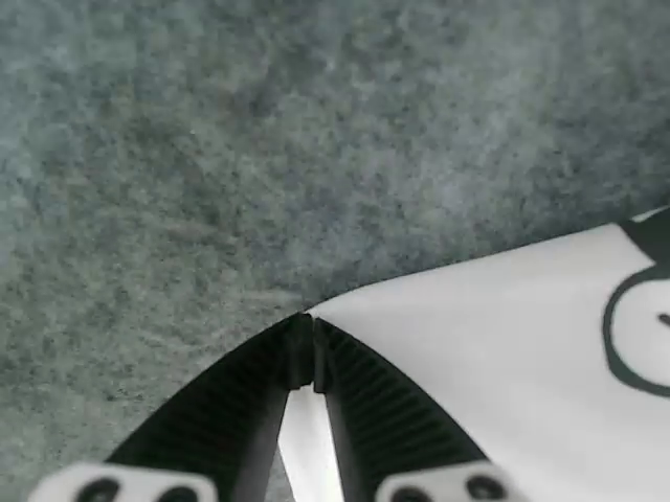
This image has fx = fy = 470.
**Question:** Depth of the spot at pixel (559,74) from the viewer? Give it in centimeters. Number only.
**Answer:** 10.4

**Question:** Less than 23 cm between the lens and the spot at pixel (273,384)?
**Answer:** yes

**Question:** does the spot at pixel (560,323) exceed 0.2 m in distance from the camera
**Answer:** no

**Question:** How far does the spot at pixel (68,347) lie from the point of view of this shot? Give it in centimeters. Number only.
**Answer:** 13.4

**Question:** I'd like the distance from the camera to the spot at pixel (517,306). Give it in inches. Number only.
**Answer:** 4.7

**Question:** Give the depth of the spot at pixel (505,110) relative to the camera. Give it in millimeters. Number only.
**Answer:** 107

